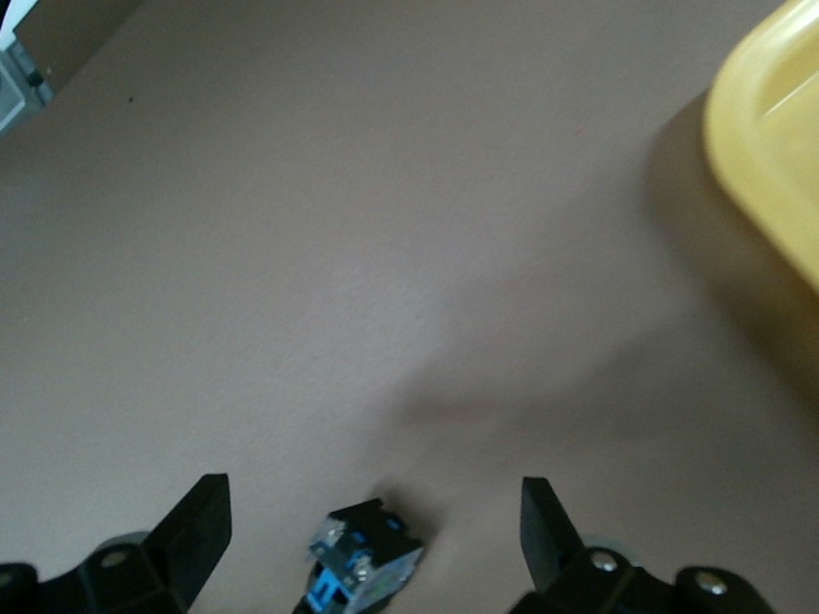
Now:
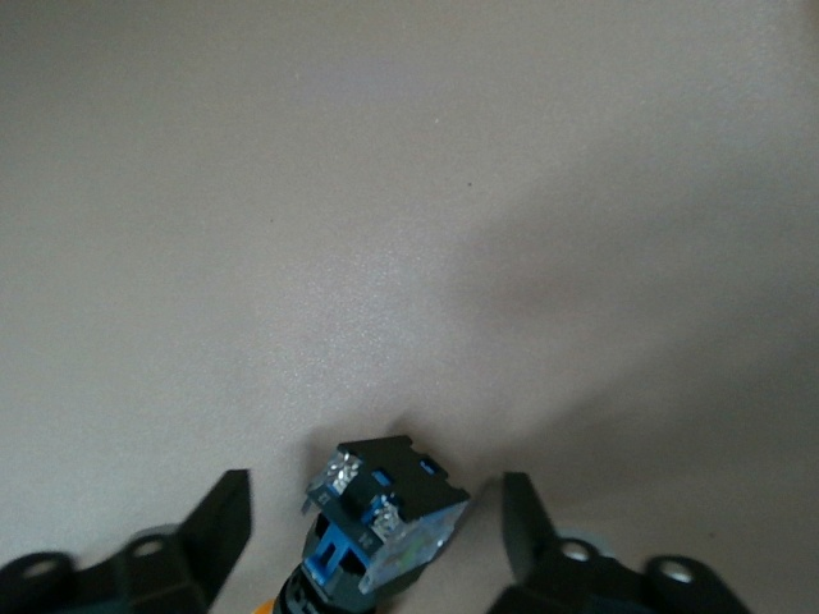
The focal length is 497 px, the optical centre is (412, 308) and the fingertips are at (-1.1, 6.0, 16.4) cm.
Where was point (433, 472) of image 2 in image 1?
[397, 527]
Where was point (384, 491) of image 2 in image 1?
[360, 546]
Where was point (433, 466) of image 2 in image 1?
[398, 522]
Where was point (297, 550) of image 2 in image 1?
[301, 588]
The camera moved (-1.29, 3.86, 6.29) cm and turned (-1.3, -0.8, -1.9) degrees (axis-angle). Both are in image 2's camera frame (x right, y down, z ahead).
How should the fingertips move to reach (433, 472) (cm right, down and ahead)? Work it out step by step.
Same point in image 1: (397, 527)
Lens distortion: small
With the camera's turn undone = (397, 527) rotated by (1.3, 0.8, 1.9) degrees = (397, 513)
Parallax in y = 513 - 472 = 41 px
Pixels from centre = 513 - 308 = 205 px
Depth = (focal length · move down - pixels from centre · move ahead) / parallax = (497 · 3.86 - 205 · 6.29) / 41 = (1918.42 - 1289.45) / 41 = 628.97 / 41 = 15.3 cm
Right of the camera = (x - centre x) · depth / focal length = (433 - 412) · 15.3 / 497 = 0.6 cm
Down from the camera = (y - centre y) · depth / focal length = (472 - 308) · 15.3 / 497 = 5.0 cm
From the fingertips = (right, down, depth) - fingertips = (0.6, 5.0, 15.3) - (-1.1, 6.0, 16.4) = (1.7, -1.0, -1.1) cm
Between the fingers? yes
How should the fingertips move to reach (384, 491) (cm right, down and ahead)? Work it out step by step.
Same point in image 1: (360, 546)
Lens distortion: small
With the camera's turn undone = (360, 546) rotated by (1.3, 0.8, 1.9) degrees = (360, 530)
Parallax in y = 530 - 491 = 39 px
Pixels from centre = 530 - 308 = 222 px
Depth = (focal length · move down - pixels from centre · move ahead) / parallax = (497 · 3.86 - 222 · 6.29) / 39 = (1918.42 - 1396.38) / 39 = 522.04 / 39 = 13.4 cm
Right of the camera = (x - centre x) · depth / focal length = (384 - 412) · 13.4 / 497 = -0.8 cm
Down from the camera = (y - centre y) · depth / focal length = (491 - 308) · 13.4 / 497 = 4.9 cm
From the fingertips = (right, down, depth) - fingertips = (-0.8, 4.9, 13.4) - (-1.1, 6.0, 16.4) = (0.3, -1.1, -3.0) cm
Between the fingers? maybe
